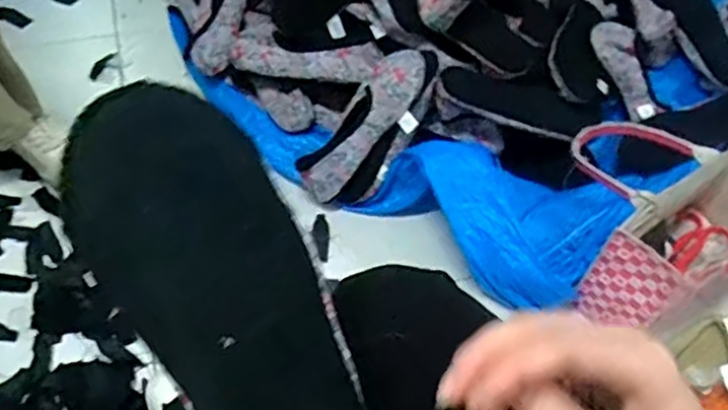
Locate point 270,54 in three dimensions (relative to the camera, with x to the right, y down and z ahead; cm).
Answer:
(-14.6, -23.5, 104.8)

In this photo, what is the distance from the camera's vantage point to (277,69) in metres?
1.04

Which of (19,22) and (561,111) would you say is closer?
(561,111)

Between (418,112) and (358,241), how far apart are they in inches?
8.41

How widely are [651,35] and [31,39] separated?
1.14 meters

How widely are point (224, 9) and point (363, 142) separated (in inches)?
14.39

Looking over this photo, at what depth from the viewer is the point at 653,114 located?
1.12 m

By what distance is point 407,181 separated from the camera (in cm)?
100.0

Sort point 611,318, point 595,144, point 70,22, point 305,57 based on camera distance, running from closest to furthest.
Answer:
point 611,318 → point 305,57 → point 595,144 → point 70,22

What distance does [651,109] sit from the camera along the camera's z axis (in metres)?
1.12

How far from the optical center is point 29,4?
1267 millimetres

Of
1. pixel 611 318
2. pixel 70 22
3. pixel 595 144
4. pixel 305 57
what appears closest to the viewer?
pixel 611 318

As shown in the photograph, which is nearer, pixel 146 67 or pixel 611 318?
pixel 611 318

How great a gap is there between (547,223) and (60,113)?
80.9cm

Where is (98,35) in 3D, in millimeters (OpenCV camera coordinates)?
(-489, -313, 1237)

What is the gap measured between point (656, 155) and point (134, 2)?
3.329 feet

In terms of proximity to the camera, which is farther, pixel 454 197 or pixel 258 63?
pixel 258 63

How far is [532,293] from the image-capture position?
914mm

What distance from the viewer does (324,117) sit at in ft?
3.56

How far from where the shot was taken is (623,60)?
1123mm

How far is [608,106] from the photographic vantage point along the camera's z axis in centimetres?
119.0

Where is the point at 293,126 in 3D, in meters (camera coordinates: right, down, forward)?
(-0.111, -0.123, 1.055)

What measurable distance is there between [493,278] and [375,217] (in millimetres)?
204
